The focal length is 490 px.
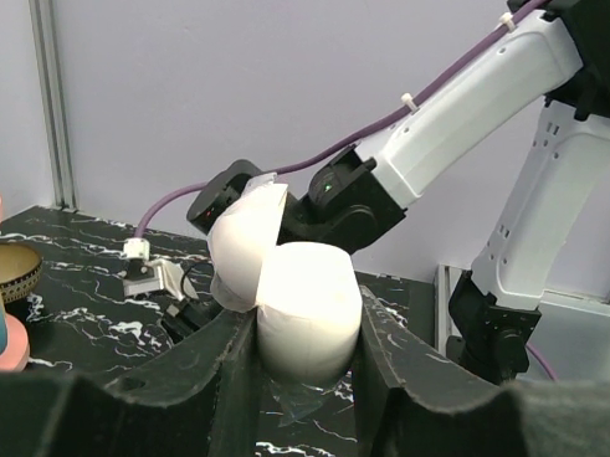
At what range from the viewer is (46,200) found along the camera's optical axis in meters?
0.941

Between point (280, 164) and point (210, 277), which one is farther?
point (280, 164)

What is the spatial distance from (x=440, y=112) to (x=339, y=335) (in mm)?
314

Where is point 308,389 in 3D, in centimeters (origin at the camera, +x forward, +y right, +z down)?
(11.0, 0.1, 3.7)

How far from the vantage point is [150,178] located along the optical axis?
35.88 inches

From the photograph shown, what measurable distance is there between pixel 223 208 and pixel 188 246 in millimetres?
465

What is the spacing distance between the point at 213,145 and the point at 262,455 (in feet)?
1.789

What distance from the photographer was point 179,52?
2.637 feet

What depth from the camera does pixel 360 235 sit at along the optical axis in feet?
1.286

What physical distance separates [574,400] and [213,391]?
5.9 cm

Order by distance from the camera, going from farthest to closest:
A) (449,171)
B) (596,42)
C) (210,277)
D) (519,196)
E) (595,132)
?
1. (449,171)
2. (210,277)
3. (519,196)
4. (595,132)
5. (596,42)

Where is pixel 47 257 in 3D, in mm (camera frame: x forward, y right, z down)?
(750, -398, 45)

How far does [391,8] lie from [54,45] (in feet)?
1.888

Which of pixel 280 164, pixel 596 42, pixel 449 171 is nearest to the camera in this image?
pixel 596 42

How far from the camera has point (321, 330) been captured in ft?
0.331

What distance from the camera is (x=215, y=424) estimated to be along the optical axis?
0.084m

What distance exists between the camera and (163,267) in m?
0.434

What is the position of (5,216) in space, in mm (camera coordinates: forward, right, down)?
(850, -525, -21)

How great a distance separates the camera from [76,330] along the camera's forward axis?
0.604m

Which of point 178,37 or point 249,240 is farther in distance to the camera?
point 178,37

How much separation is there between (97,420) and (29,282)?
65.5cm

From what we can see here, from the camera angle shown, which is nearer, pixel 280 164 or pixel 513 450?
pixel 513 450

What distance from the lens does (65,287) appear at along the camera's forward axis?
2.241ft
